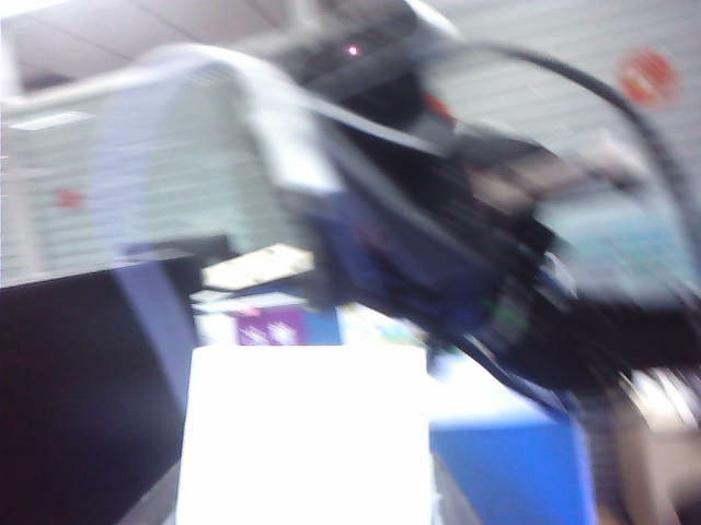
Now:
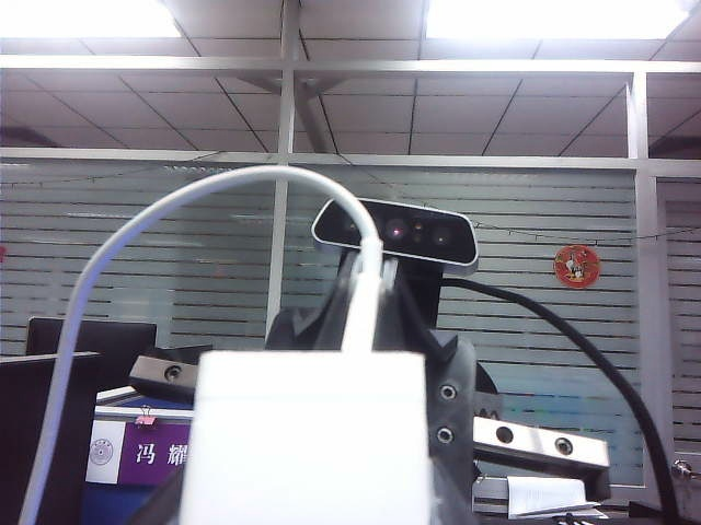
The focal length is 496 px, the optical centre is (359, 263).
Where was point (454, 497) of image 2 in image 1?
on the gripper
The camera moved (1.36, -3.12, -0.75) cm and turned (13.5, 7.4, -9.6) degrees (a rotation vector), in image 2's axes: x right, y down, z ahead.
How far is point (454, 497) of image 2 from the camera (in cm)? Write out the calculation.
In image 1: it moves with the camera, so can't triangulate
Depth by eye ≈ 8.3 cm
